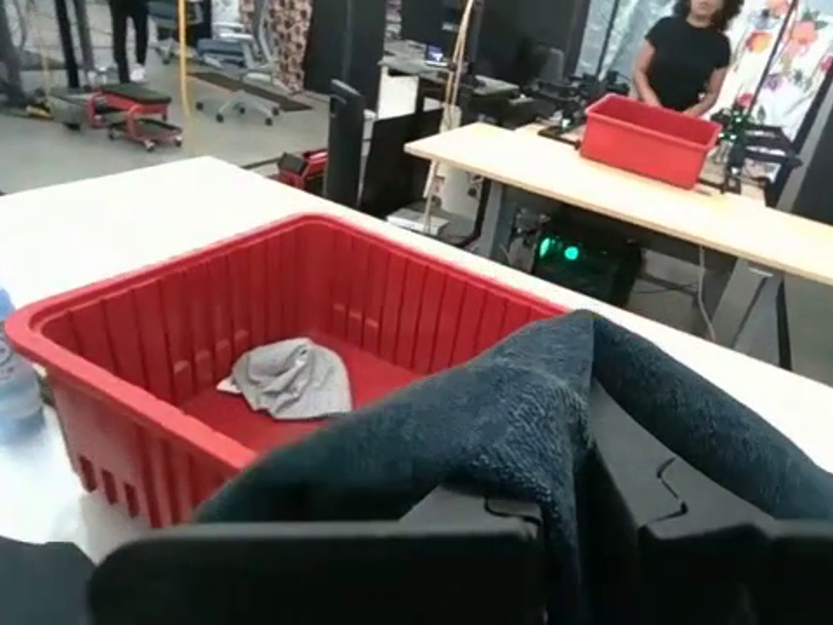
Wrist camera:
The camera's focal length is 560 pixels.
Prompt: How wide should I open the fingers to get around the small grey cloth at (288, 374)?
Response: The estimated width of the small grey cloth at (288, 374) is 14.3 cm.

